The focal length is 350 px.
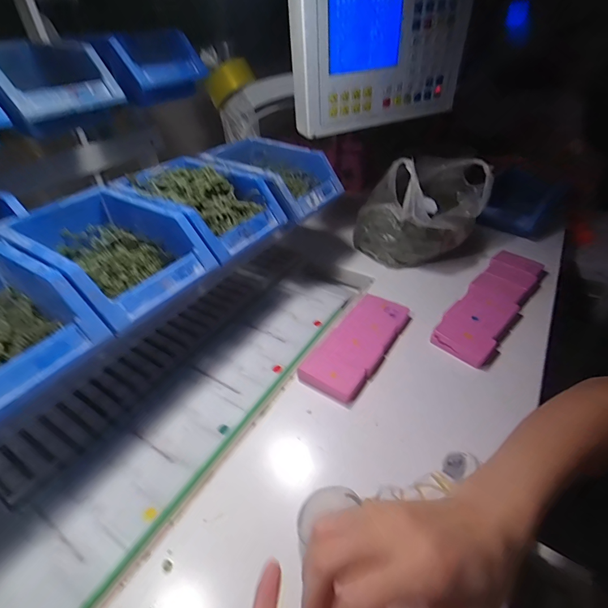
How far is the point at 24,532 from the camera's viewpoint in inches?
11.89

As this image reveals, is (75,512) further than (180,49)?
No

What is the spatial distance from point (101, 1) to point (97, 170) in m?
0.48

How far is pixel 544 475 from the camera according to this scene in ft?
0.79

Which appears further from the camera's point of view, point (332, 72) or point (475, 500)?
point (332, 72)

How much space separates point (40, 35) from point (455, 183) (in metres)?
0.67

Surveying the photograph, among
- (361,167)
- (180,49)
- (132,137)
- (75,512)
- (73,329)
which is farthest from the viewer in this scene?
(361,167)

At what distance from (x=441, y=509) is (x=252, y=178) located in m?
0.40

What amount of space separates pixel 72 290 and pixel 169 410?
0.17 meters

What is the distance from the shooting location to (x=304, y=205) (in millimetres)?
469

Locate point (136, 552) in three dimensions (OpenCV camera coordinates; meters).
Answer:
(-0.141, 0.209, 0.296)

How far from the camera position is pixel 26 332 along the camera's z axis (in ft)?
1.01

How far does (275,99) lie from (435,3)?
0.30m

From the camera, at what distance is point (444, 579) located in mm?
158

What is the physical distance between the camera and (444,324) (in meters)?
0.47

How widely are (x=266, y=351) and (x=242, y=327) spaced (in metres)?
0.06

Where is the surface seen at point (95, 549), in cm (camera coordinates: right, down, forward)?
(-17.2, 20.3, 29.1)

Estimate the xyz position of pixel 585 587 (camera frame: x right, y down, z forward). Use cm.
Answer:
(24.2, 24.4, 30.3)

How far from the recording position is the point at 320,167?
522mm

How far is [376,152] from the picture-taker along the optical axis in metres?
1.16

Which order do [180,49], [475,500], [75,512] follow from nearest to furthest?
[475,500] < [75,512] < [180,49]

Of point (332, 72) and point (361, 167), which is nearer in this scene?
point (332, 72)

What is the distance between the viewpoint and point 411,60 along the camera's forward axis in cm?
49.1
